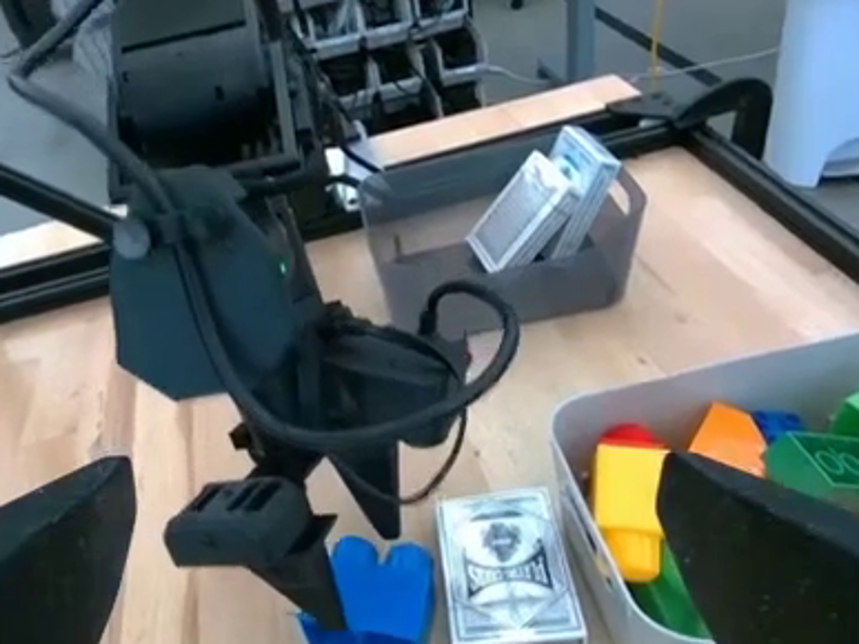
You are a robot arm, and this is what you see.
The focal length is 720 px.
If a marble started at the white bin located at <766, 409> and rolled straight toward the left edge of the photo, would it cross the photo's centre line? yes
If a printed copy of the photo were rotated by 180 degrees once, where would the white bin located at <766, 409> be, right or left? left
